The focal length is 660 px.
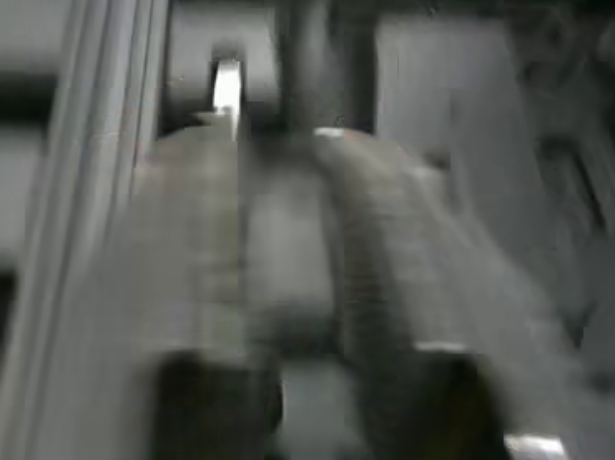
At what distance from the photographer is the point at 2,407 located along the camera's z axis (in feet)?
0.395

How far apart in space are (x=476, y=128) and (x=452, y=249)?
0.122 metres

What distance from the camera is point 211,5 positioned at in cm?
19.2

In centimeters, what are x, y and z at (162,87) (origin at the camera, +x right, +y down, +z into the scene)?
(-3.8, -3.8, 16.7)

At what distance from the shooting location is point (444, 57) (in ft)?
0.640

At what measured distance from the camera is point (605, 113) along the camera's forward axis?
0.196 m

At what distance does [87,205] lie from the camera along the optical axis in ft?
0.478

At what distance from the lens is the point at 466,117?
18.3cm

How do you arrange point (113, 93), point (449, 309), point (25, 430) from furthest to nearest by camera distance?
point (113, 93) → point (25, 430) → point (449, 309)

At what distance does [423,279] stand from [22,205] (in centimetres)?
11.4

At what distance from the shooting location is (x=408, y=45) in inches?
7.72

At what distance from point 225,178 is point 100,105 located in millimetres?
102

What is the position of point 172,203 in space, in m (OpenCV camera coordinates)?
(-0.014, -0.003, 0.067)

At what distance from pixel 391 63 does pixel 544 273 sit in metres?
0.073

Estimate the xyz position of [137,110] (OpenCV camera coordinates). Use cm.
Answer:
(-4.3, -3.0, 16.0)

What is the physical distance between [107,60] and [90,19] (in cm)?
1.6

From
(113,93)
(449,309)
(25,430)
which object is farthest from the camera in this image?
(113,93)

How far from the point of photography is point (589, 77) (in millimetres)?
203

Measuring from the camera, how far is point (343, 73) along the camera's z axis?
18.7 centimetres

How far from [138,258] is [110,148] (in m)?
0.101

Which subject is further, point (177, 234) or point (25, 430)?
point (25, 430)

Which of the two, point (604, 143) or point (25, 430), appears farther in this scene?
point (604, 143)
